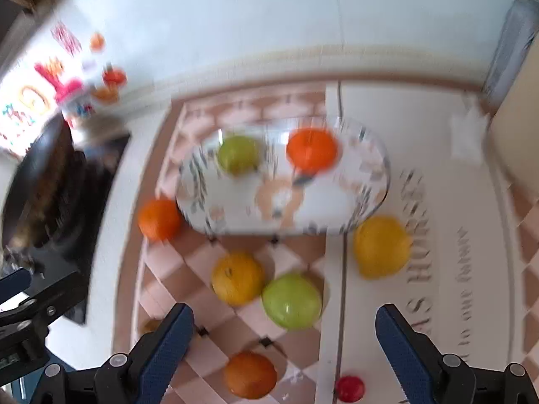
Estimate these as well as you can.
I need the width of the green apple at (291, 300). Use centimeters. about 6.0 cm
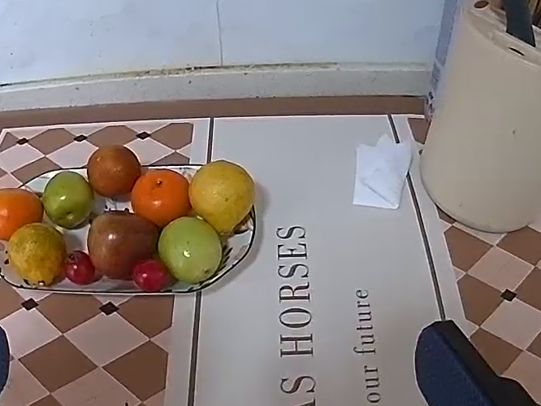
I need the width of the yellow fruit at (220, 188). Use centimeters. about 6.0 cm
